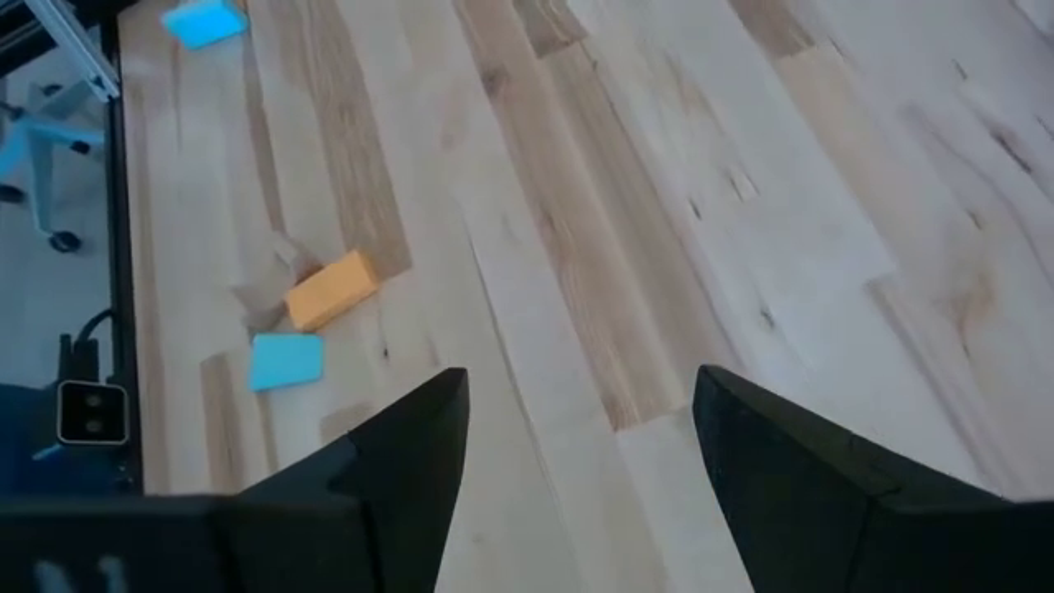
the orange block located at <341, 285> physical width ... 33 millimeters
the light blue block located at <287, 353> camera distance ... 348 millimeters
